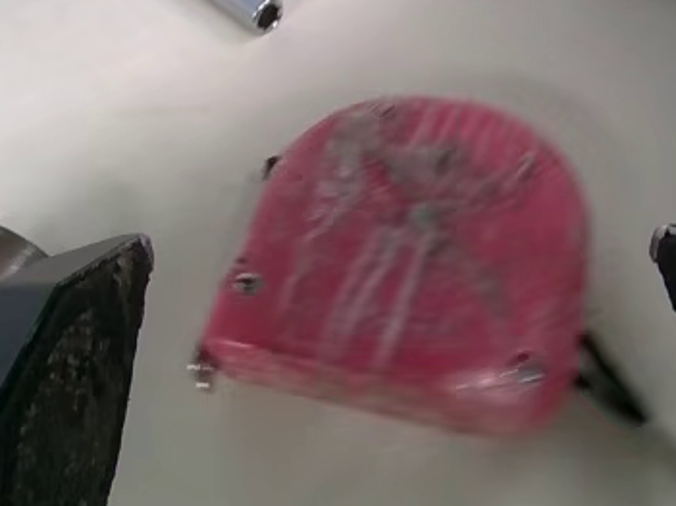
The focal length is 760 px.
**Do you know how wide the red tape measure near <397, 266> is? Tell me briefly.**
4.9 cm wide.

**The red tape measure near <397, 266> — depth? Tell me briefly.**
Roughly 10.9 cm.

